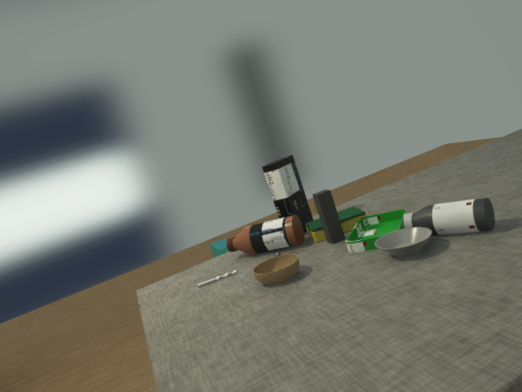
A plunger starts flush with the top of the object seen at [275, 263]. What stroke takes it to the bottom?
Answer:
About 2.4 cm
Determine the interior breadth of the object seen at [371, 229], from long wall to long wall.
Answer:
About 8.6 cm
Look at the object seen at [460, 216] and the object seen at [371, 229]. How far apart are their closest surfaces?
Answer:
About 1.0 cm
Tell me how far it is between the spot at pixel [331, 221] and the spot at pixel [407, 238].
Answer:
About 16.0 cm
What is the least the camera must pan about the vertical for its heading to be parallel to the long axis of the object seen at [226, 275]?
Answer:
About 84 deg
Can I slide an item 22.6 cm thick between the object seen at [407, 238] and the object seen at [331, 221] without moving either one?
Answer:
No
